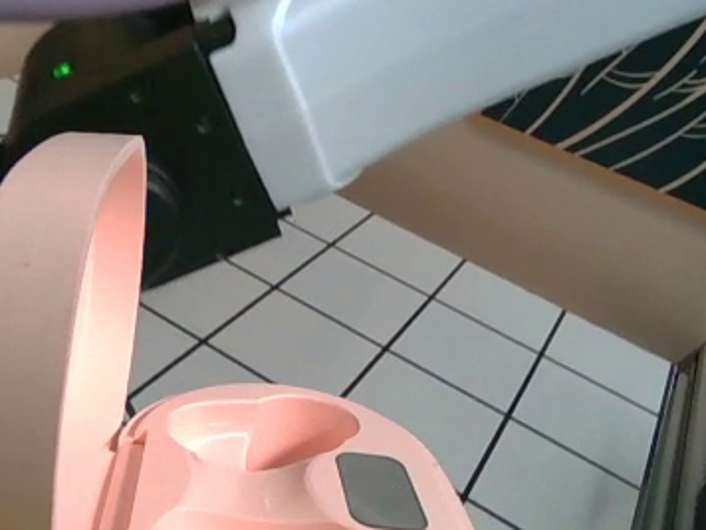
<question>i need the depth for point [270, 390]
[1] 10.9 centimeters [2] 29.5 centimeters [3] 48.7 centimeters [4] 17.9 centimeters</question>
<answer>1</answer>
<question>how much farther is point [193, 312] compared to point [536, 28]
[1] 23.5 centimeters [2] 35.5 centimeters</question>
<answer>2</answer>
<question>Looking at this photo, what's the depth of point [121, 203]?
[1] 8.9 centimeters [2] 4.2 centimeters</question>
<answer>1</answer>
<question>Compute the depth of point [546, 40] in camera coordinates.
[1] 42.2 centimeters [2] 85.5 centimeters [3] 10.3 centimeters [4] 20.8 centimeters</question>
<answer>4</answer>
